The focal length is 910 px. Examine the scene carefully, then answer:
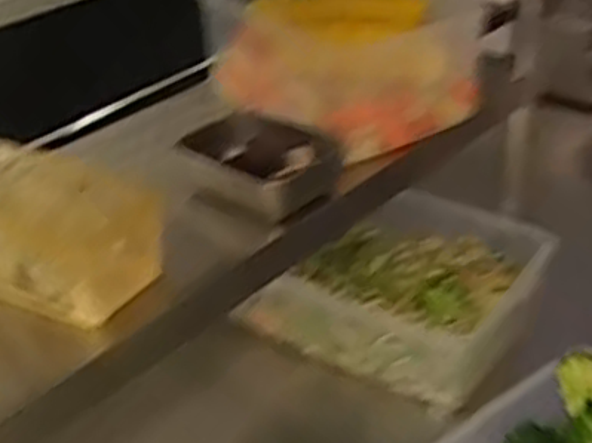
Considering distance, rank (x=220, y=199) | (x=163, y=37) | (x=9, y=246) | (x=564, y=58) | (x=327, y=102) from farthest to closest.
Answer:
(x=564, y=58) > (x=163, y=37) > (x=327, y=102) > (x=220, y=199) > (x=9, y=246)

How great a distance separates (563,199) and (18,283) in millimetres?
1023

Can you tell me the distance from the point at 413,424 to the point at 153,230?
49.8 cm

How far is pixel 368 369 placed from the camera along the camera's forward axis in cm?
103.6

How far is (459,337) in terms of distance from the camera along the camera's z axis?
96.7 cm

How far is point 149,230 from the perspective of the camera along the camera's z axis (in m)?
0.695

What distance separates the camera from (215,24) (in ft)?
3.169

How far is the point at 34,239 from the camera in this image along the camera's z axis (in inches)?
26.25

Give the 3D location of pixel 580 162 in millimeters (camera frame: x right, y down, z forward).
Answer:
(511, -106, 1622)

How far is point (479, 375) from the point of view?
98.6cm

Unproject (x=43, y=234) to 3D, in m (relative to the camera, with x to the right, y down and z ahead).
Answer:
(-0.182, 0.010, 0.666)

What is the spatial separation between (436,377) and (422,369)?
1.9 centimetres

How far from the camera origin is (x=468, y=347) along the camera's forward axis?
0.970m

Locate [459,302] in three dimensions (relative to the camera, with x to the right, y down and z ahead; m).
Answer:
(0.186, 0.093, 1.030)

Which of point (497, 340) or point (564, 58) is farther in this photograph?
point (564, 58)

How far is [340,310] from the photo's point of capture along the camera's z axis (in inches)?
39.84

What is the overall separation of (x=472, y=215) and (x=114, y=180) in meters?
0.568

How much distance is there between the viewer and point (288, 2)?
34.73 inches

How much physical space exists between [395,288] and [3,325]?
0.477 meters

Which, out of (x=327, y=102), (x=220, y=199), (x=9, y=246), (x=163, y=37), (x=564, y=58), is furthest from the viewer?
(x=564, y=58)

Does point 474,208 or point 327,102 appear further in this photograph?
point 474,208

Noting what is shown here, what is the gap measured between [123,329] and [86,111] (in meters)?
0.494

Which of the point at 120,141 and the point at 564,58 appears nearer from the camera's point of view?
the point at 120,141
